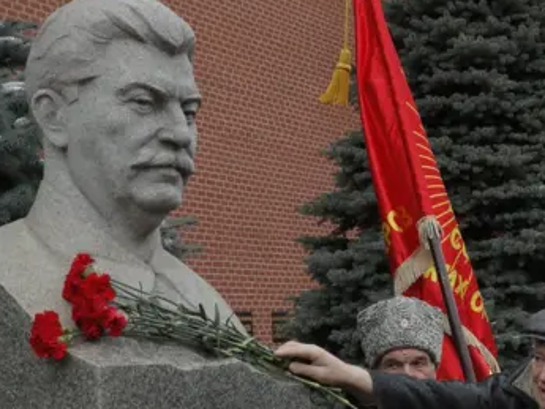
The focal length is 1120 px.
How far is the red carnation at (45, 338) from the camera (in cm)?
226.0
